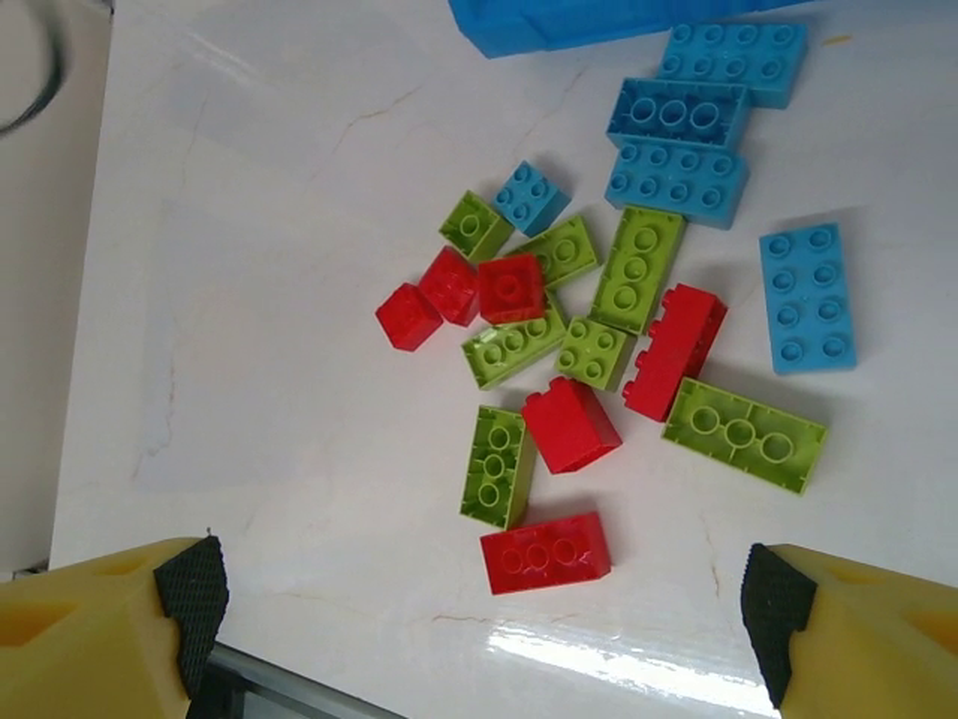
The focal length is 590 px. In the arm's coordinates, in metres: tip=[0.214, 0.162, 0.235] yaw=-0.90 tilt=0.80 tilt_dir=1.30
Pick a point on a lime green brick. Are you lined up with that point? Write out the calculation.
Lime green brick: pixel (759, 441)
Where the gripper would land if lowered straight down: (723, 488)
Gap right in the image ≈ 0.019 m
Gap up in the image ≈ 0.022 m
Image right, in the arm's axes = (cos(yaw), sin(yaw)) = (cos(-0.90), sin(-0.90)) = (0.622, -0.783)
Image up, in the arm's axes = (-sin(yaw), cos(yaw)) = (0.783, 0.622)
Move = gap right · image right + gap up · image up = 0.019 · (0.622, -0.783) + 0.022 · (0.783, 0.622) = (0.029, -0.001) m
New position = tip + move = (0.214, 0.162) + (0.029, -0.001) = (0.243, 0.161) m
Distance to move = √(0.029² + (-0.001)²) = 0.029 m
Lined up (within 0.02 m)? 0.029 ≥ 0.02, so no
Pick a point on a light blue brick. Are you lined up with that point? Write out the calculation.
Light blue brick: pixel (803, 261)
Where the gripper would land if lowered straight down: (723, 488)
Gap right in the image ≈ 0.042 m
Gap up in the image ≈ 0.101 m
Image right, in the arm's axes = (cos(yaw), sin(yaw)) = (cos(-0.90), sin(-0.90)) = (0.622, -0.783)
Image up, in the arm's axes = (-sin(yaw), cos(yaw)) = (0.783, 0.622)
Move = gap right · image right + gap up · image up = 0.042 · (0.622, -0.783) + 0.101 · (0.783, 0.622) = (0.105, 0.030) m
New position = tip + move = (0.214, 0.162) + (0.105, 0.030) = (0.319, 0.192) m
Distance to move = √(0.105² + 0.030²) = 0.109 m
Lined up (within 0.02 m)? 0.109 ≥ 0.02, so no
